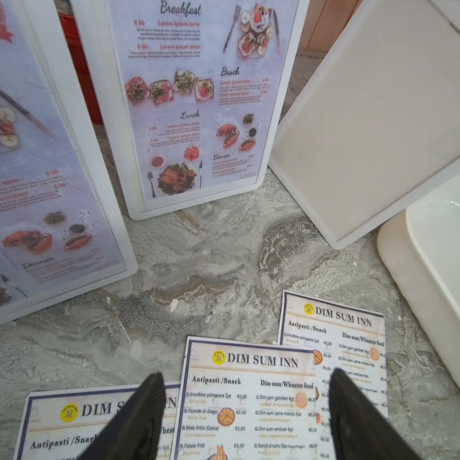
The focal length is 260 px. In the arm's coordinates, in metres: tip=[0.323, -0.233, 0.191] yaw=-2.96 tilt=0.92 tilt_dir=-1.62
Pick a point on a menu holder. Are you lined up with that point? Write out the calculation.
Menu holder: pixel (189, 64)
Where the gripper would land if lowered straight down: (195, 367)
Gap right in the image ≈ -0.034 m
Gap up in the image ≈ 0.195 m
Image right, in the arm's axes = (cos(yaw), sin(yaw)) = (cos(-2.96), sin(-2.96)) = (-0.984, -0.181)
Image up, in the arm's axes = (-sin(yaw), cos(yaw)) = (0.181, -0.984)
Move = gap right × image right + gap up × image up = -0.034 × (-0.984, -0.181) + 0.195 × (0.181, -0.984) = (0.069, -0.186) m
Goal = tip + move = (0.323, -0.233) + (0.069, -0.186) = (0.392, -0.419) m
Distance to move = √(0.069² + (-0.186)²) = 0.198 m
Lined up (within 0.02 m)? 0.198 ≥ 0.02, so no
